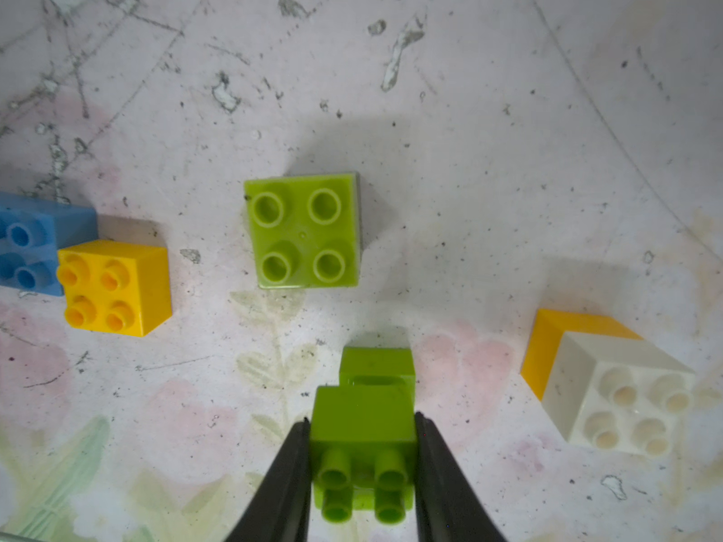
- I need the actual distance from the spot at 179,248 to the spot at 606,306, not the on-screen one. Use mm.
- Close to 189 millimetres.
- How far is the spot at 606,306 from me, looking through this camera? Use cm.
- It's roughly 13.3 centimetres from the lens.
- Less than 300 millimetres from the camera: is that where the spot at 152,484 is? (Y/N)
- Y
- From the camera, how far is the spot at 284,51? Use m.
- Estimated at 0.112 metres.
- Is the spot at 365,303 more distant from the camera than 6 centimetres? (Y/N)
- Y
